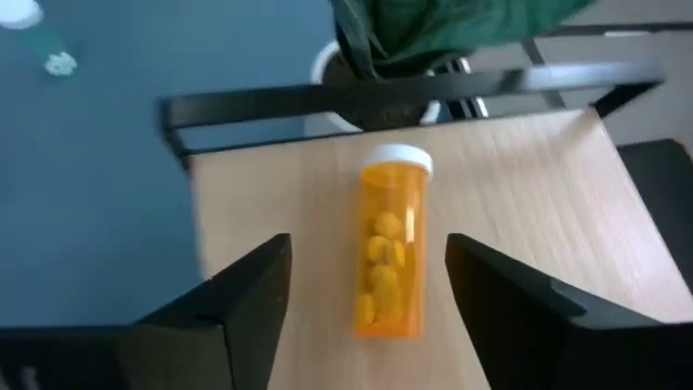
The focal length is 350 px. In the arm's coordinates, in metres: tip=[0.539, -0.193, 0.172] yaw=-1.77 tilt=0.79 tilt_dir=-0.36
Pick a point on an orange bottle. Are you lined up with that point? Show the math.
Orange bottle: pixel (388, 244)
Spot straight below the gripper: (371, 259)
Offset right in the picture: about 0.006 m
Offset up in the picture: about 0.005 m
Picture right, in the arm's axes = (cos(yaw), sin(yaw)) = (cos(-1.77), sin(-1.77)) = (-0.198, -0.980)
Picture up, in the arm's axes = (-sin(yaw), cos(yaw)) = (0.980, -0.198)
Move = offset right * picture right + offset up * picture up = 0.006 * (-0.198, -0.980) + 0.005 * (0.980, -0.198) = (0.004, -0.007) m
Target = tip + move = (0.539, -0.193) + (0.004, -0.007) = (0.543, -0.200) m
Distance to move = sqrt(0.004^2 + (-0.007)^2) = 0.008 m
Lined up (within 0.02 m)? 0.008 < 0.02, so yes
